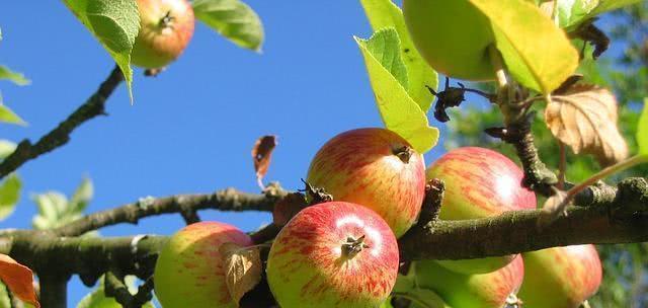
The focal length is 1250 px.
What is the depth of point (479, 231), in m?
0.64
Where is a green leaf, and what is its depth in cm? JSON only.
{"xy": [395, 92], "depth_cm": 63.6}
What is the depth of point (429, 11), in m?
0.58
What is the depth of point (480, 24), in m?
0.58
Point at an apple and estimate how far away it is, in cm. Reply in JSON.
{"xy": [479, 195], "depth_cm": 70.4}
